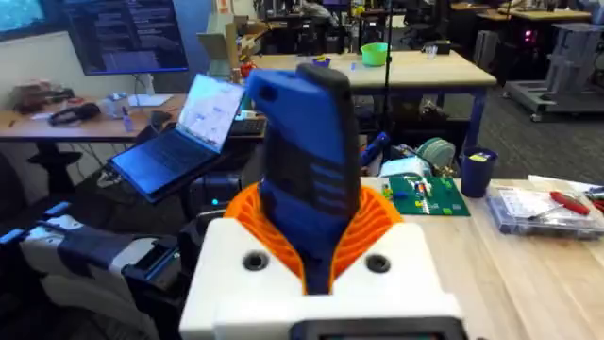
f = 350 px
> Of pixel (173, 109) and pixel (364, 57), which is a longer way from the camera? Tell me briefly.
Pixel (364, 57) is further away.
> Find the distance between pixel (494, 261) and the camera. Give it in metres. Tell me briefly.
Its depth is about 0.63 meters.
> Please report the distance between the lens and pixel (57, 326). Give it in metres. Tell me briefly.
1.53 meters or so.
